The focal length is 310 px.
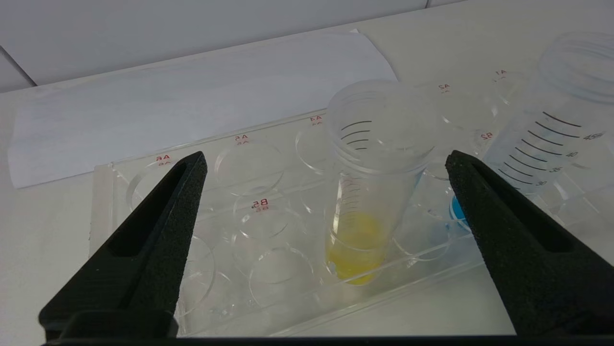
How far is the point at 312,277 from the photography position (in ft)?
0.582

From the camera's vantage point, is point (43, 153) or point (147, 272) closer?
point (147, 272)

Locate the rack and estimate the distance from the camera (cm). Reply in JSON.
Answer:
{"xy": [143, 178], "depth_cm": 21.7}

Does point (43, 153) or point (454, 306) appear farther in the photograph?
point (43, 153)

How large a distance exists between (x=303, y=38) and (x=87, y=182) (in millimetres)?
224

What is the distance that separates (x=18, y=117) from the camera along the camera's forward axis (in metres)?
0.237

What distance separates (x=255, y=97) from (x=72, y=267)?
0.564 feet

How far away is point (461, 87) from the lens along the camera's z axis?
26.8 cm

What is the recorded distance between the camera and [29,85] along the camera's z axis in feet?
0.901

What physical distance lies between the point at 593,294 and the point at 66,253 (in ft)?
0.792

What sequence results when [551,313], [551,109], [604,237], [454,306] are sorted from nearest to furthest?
[551,313] → [551,109] → [454,306] → [604,237]

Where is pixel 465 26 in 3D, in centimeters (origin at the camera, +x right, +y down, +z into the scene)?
(16.8, -15.1, 32.0)

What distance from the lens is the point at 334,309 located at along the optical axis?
0.559 feet

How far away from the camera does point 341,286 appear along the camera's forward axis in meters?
0.175

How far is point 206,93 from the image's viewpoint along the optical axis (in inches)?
10.26

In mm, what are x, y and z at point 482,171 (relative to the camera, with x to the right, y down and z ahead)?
(60, 0, 103)

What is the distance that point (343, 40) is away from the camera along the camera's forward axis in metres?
0.303

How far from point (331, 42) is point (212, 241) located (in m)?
0.219
